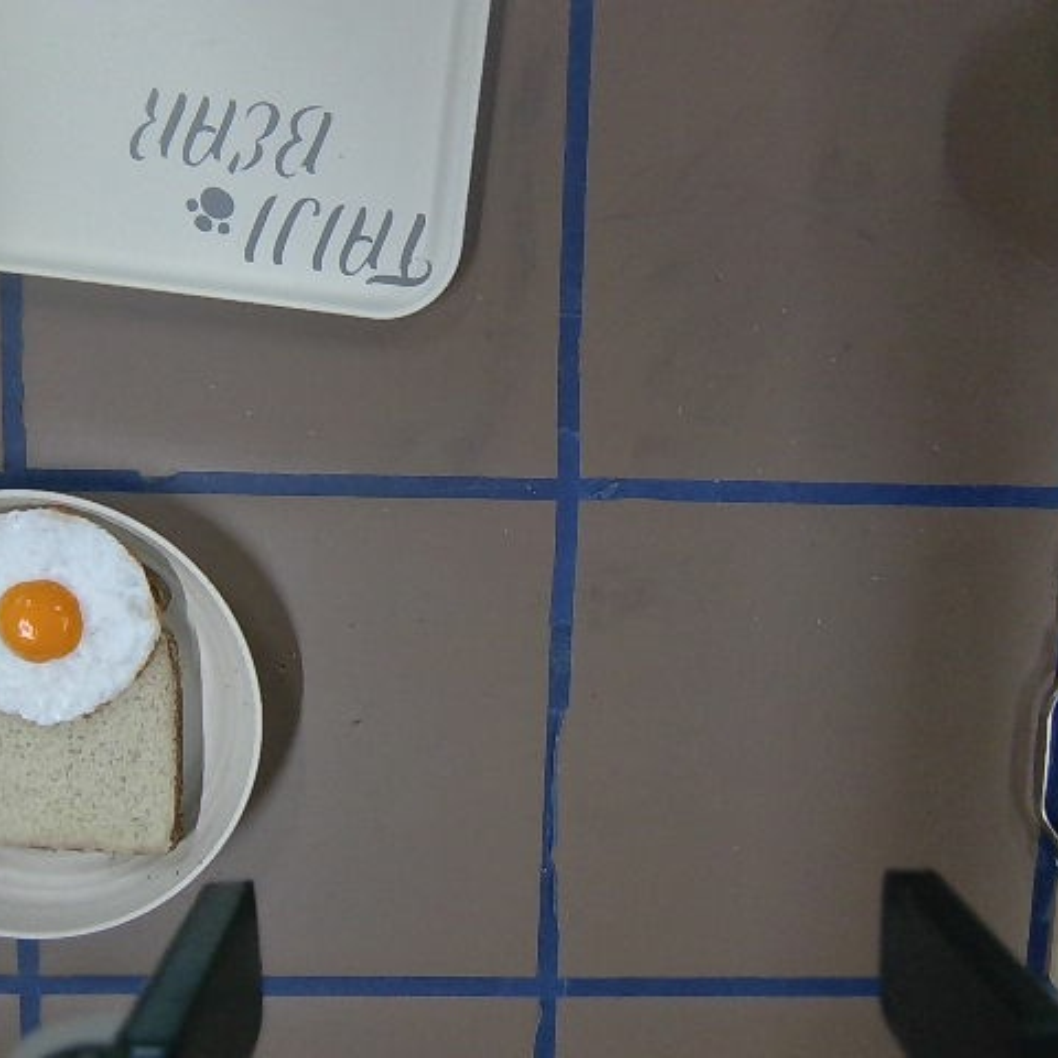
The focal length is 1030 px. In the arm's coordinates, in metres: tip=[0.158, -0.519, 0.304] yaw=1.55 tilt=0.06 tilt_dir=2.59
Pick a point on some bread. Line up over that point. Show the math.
Bread: at (93, 783)
Spot straight below the gripper: (494, 618)
Offset right in the picture ≈ -0.179 m
Offset up in the picture ≈ -0.067 m
Picture right, in the arm's axes = (cos(yaw), sin(yaw)) = (cos(1.55), sin(1.55)) = (0.021, 1.000)
Picture up, in the arm's axes = (-sin(yaw), cos(yaw)) = (-1.000, 0.021)
Move = offset right × picture right + offset up × picture up = -0.179 × (0.021, 1.000) + (-0.067) × (-1.000, 0.021) = (0.063, -0.180) m
Goal = tip + move = (0.158, -0.519) + (0.063, -0.180) = (0.221, -0.699) m
Distance to move = √(0.063² + (-0.180)²) = 0.191 m
Already lined up (within 0.02 m)? 0.191 ≥ 0.02, so no
